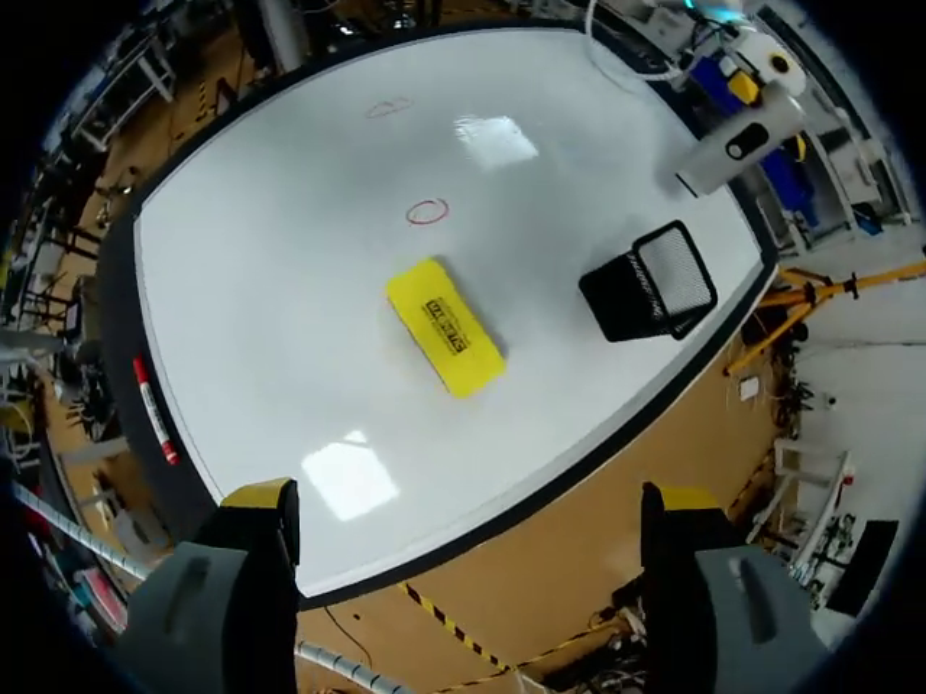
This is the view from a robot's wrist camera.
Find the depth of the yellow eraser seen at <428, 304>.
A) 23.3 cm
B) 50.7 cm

A) 23.3 cm

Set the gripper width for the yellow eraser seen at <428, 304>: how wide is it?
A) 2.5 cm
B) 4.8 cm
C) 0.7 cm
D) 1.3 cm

B) 4.8 cm

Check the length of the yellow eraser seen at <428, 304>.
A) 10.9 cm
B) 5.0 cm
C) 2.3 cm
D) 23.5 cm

A) 10.9 cm

